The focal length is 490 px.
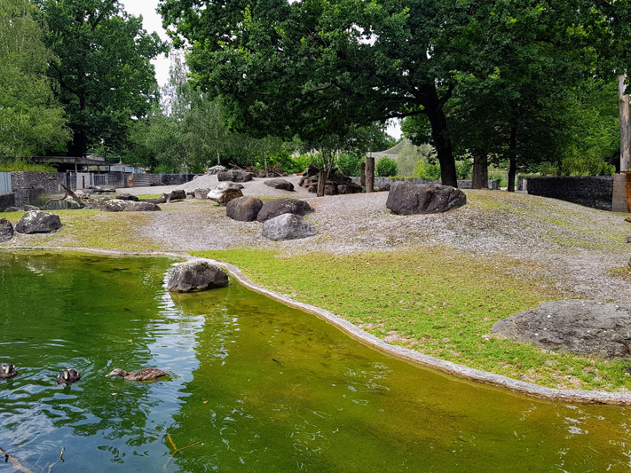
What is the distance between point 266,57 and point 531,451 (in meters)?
17.8

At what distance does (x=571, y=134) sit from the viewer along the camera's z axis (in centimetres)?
2515

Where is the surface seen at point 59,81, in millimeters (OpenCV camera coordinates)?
(-27167, -16502, 51438)

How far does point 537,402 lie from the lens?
240 inches

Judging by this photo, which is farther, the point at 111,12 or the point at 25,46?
the point at 111,12

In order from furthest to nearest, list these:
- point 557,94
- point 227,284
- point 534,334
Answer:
point 557,94
point 227,284
point 534,334

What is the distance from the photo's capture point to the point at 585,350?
284 inches

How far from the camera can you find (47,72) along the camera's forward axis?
1954 inches

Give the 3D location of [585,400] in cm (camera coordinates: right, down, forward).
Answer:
(332, 202, 607)

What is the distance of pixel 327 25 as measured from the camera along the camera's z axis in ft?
63.3

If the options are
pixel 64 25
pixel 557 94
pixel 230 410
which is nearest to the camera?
pixel 230 410

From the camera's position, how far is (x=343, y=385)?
21.1 feet

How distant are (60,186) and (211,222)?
27546 mm

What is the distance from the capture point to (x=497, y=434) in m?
5.30

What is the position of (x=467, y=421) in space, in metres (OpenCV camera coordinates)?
(1.72, 2.09, 5.57)

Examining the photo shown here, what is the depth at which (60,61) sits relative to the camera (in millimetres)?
46888

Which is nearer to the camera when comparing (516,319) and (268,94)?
(516,319)

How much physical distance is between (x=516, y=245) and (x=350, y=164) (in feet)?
160

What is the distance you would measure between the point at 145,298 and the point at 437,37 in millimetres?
15680

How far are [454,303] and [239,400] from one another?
5318mm

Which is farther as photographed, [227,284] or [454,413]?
[227,284]

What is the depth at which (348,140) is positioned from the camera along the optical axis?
1446 inches

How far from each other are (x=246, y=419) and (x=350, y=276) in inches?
284
